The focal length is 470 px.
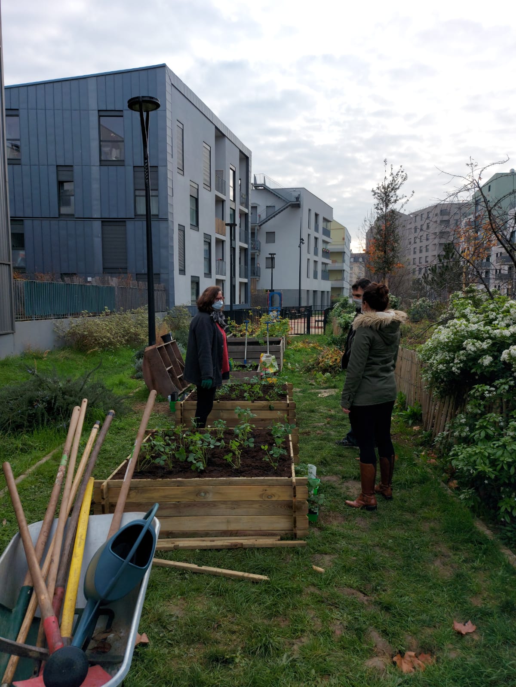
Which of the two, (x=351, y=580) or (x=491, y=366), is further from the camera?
(x=491, y=366)

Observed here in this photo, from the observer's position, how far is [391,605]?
287cm

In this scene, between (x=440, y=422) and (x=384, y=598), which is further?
(x=440, y=422)

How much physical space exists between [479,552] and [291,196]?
4774 centimetres

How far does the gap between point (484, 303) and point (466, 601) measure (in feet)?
10.5

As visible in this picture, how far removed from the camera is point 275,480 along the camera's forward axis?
3.62 m

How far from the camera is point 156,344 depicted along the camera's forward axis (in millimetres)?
9891

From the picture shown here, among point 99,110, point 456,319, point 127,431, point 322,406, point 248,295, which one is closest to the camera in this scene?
point 456,319

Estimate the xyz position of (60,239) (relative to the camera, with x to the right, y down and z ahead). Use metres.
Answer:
(-9.19, -4.85, 21.73)

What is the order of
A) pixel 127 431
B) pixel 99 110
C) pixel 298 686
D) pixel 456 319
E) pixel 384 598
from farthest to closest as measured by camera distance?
pixel 99 110, pixel 127 431, pixel 456 319, pixel 384 598, pixel 298 686

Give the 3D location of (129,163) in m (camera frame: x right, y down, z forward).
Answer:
(-5.88, -8.23, 21.33)

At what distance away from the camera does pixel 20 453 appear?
544 centimetres

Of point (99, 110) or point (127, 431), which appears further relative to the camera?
point (99, 110)

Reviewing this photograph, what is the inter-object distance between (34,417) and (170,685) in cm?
462

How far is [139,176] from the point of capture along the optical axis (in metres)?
21.4

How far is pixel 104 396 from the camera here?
6918 millimetres

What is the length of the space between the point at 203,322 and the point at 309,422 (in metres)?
2.95

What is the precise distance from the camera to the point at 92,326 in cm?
1377

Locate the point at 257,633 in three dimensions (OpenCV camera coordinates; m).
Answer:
(0.00, 1.63, 2.62)

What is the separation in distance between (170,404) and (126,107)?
1880 cm

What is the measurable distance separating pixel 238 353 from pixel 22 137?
56.5 feet

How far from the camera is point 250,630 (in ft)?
8.73

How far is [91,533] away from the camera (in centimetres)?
244
